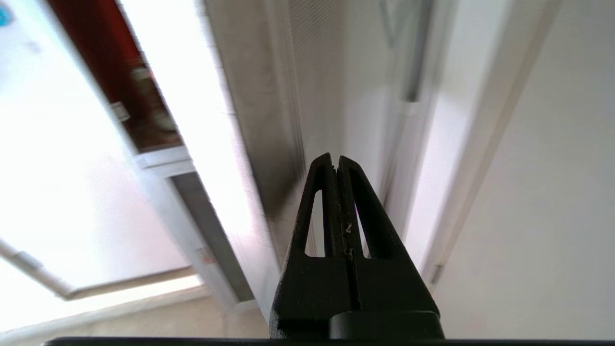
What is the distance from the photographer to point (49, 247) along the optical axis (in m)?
1.081

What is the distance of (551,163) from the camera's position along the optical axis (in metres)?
0.473

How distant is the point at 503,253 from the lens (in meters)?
0.622

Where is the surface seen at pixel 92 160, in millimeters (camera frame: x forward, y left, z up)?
(891, 620, 39)

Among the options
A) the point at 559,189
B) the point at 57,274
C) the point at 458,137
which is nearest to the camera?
the point at 559,189

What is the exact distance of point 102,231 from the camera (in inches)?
42.52

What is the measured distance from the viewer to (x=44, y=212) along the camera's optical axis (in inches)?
38.46

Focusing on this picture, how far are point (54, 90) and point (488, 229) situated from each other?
103.4cm

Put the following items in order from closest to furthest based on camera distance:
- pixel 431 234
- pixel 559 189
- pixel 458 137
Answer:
pixel 559 189 → pixel 458 137 → pixel 431 234

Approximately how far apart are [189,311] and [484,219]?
49.96 inches

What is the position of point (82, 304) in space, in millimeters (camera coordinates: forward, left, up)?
(1293, 937, -536)

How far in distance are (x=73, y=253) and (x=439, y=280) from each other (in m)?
1.246

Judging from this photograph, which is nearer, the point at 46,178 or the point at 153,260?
the point at 46,178

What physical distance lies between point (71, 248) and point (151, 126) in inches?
29.23

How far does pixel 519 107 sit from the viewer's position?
0.512 meters

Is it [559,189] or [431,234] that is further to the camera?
[431,234]

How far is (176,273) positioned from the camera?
1317 millimetres

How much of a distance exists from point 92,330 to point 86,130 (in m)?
1.006

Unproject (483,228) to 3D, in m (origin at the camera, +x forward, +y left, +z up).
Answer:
(0.670, -0.368, -0.114)

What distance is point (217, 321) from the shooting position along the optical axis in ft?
4.453

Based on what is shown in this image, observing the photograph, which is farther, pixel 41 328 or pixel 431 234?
pixel 41 328

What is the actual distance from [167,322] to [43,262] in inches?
20.80

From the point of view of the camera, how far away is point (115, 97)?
59.5 centimetres
